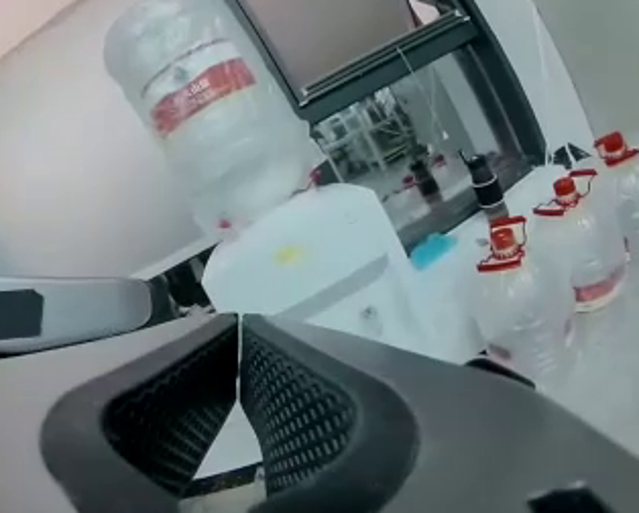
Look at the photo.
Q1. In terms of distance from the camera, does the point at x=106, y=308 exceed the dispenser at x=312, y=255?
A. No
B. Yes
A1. A

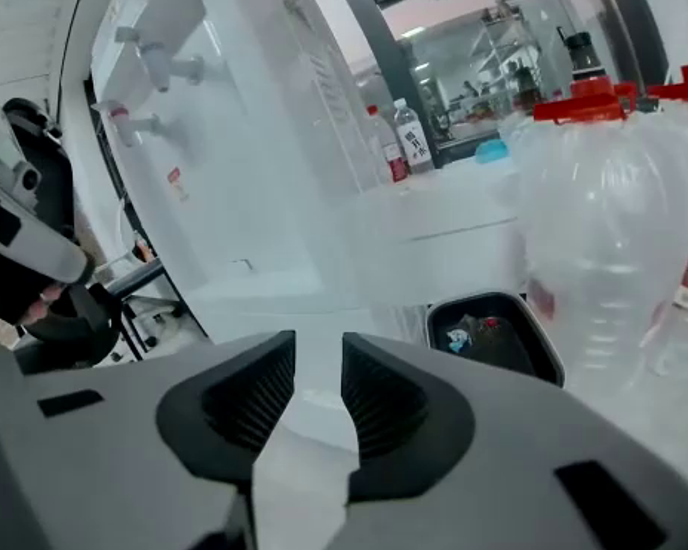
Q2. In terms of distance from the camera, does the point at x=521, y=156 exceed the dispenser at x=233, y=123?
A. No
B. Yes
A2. B

